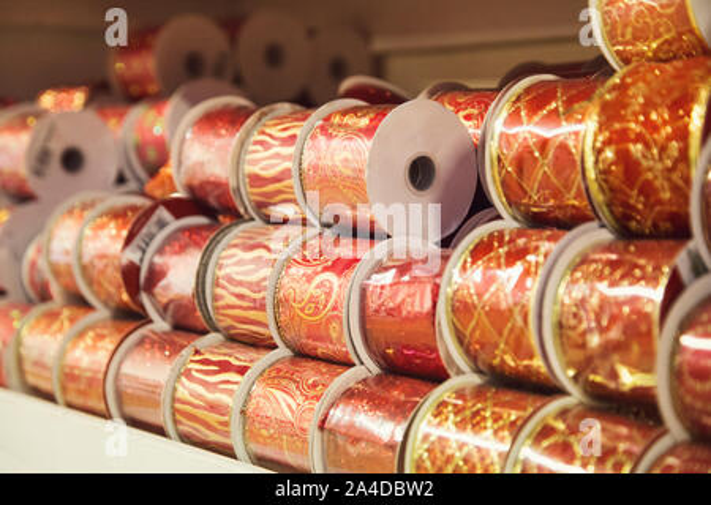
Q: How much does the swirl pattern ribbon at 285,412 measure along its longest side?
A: 6.5 centimetres
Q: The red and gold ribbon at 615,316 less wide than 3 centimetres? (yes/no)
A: no
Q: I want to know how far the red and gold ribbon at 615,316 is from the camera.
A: 71.2 centimetres
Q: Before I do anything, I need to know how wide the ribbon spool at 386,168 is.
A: 6.9 centimetres
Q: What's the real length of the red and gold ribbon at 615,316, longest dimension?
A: 7.7 centimetres
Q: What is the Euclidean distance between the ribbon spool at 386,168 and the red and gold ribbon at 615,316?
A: 16.1 centimetres
